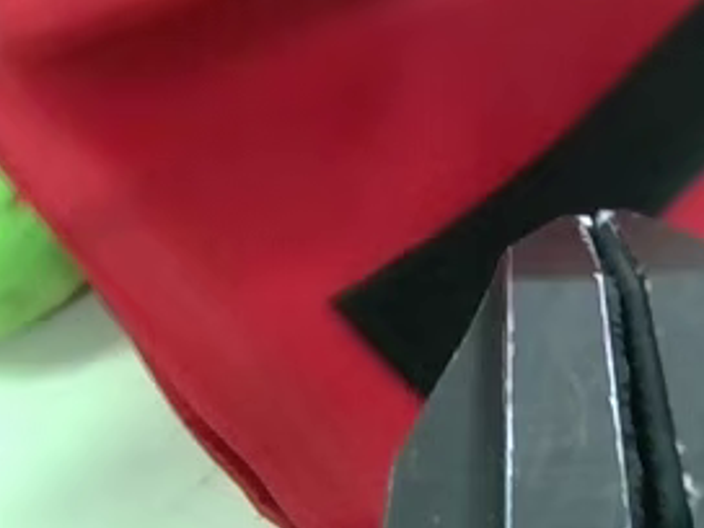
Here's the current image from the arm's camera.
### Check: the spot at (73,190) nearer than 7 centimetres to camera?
No.

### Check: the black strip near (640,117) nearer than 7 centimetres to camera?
No.

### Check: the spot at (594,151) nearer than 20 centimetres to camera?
Yes.

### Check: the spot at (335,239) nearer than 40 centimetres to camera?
Yes.

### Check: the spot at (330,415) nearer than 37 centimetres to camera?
Yes.

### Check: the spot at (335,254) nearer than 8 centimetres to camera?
No.

